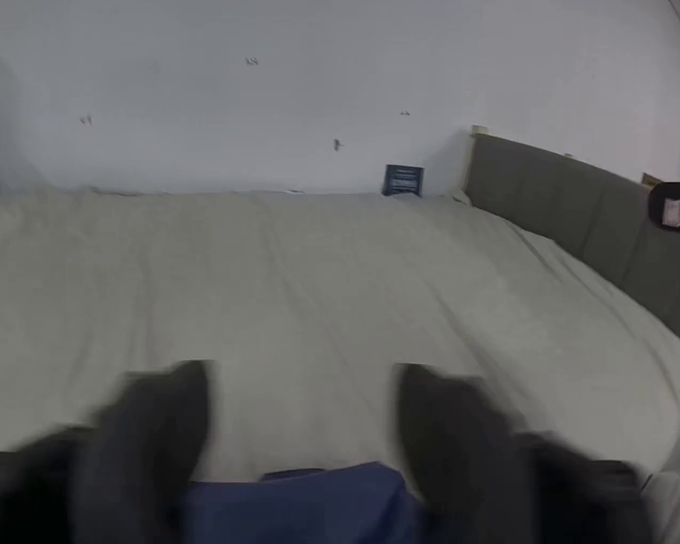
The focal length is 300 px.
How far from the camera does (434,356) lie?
16.95 inches

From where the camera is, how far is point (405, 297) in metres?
0.553

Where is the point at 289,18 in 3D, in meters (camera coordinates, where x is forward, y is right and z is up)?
(0.798, -0.155, 0.877)

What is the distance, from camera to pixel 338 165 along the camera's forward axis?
1.137 meters

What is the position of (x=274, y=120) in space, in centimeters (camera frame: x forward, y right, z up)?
(98.2, -22.8, 54.3)

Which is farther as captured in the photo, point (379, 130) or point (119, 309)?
point (379, 130)

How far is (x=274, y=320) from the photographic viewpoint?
1.476ft

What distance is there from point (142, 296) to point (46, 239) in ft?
1.297

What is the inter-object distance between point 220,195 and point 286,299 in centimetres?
60.9

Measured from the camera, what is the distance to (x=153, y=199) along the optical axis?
2.688 feet

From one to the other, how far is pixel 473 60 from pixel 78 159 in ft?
5.600

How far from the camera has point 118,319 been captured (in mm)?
372

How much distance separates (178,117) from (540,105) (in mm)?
1724

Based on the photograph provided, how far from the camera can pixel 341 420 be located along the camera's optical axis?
1.068ft

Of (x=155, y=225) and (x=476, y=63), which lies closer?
(x=155, y=225)

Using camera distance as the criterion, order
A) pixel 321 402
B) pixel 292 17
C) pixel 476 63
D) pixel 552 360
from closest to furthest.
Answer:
pixel 321 402
pixel 552 360
pixel 292 17
pixel 476 63

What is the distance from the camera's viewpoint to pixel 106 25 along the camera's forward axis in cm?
60.2

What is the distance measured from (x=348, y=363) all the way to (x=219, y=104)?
3.161 feet

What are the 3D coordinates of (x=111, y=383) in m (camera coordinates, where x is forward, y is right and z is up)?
(0.286, -0.269, -0.147)

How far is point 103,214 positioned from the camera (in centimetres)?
66.3

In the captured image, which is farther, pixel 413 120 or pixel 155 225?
pixel 413 120

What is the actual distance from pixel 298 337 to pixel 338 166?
87.4 cm

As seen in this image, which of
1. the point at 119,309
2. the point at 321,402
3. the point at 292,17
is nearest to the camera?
the point at 321,402
